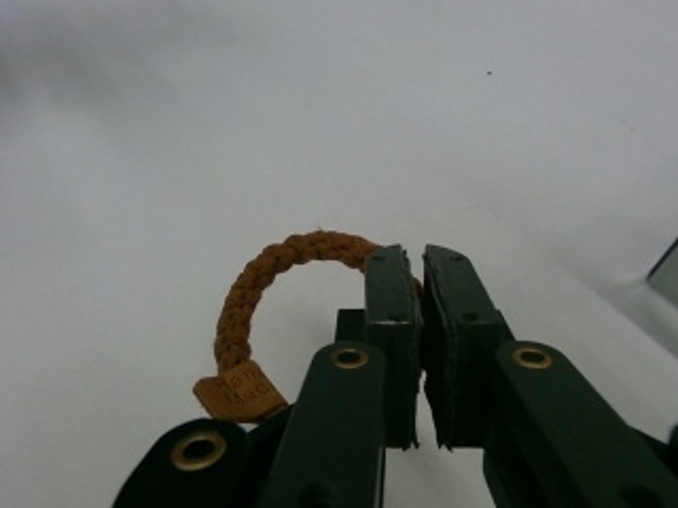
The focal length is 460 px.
**Question:** Give me the range from the camera to pixel (318, 66).
**Answer:** Approximately 10.4 inches.

**Question:** Find the distance between pixel (414, 473) and the camera.
**Answer:** Approximately 5.3 inches.

**Question:** Not the pixel distance, the real one: how far is pixel (126, 214) from pixel (318, 66)?
**Answer:** Approximately 5.3 inches.

**Question:** For this image, determine the depth of pixel (371, 79).
**Answer:** Approximately 10.0 inches.

**Question:** Let me know the depth of pixel (613, 206).
**Answer:** Approximately 7.4 inches.

**Question:** Which is farther from the spot the photo was taken from, pixel (126, 214) or pixel (111, 96)?
**Answer:** Pixel (111, 96).

